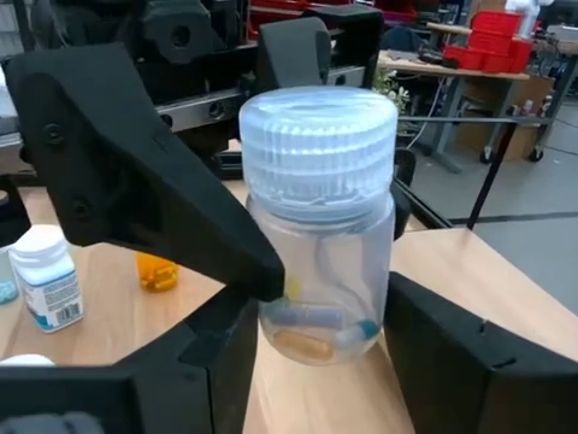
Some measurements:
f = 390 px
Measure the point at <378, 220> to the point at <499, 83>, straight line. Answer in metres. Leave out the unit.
3.37

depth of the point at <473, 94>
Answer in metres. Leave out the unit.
3.15

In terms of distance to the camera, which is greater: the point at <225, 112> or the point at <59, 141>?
point at <225, 112>

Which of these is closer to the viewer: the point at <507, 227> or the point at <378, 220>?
point at <378, 220>

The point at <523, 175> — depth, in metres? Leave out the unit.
3.09

